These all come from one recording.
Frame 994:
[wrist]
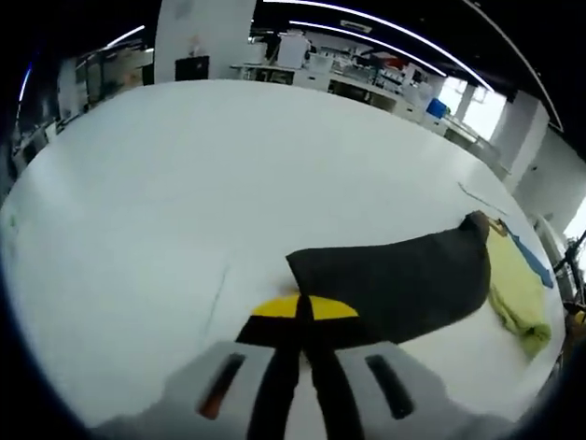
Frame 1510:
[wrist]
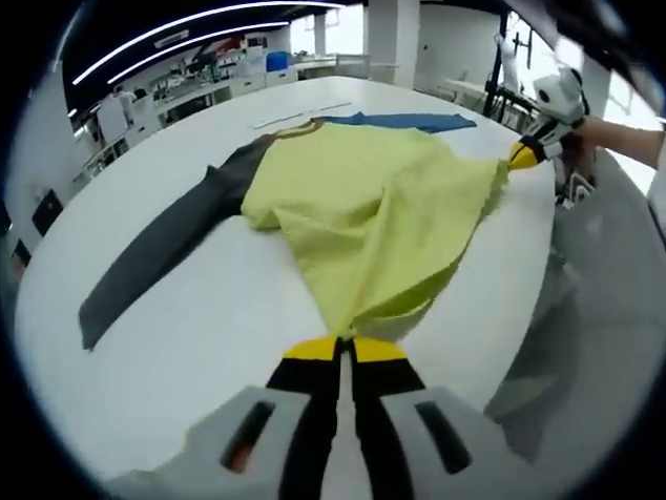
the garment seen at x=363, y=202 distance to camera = 22.1 cm.
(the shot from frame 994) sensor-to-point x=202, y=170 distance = 24.1 cm.
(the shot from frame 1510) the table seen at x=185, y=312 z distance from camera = 16.3 cm.
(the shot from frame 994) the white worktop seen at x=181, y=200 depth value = 19.9 cm.
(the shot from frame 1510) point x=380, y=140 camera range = 34.4 cm.
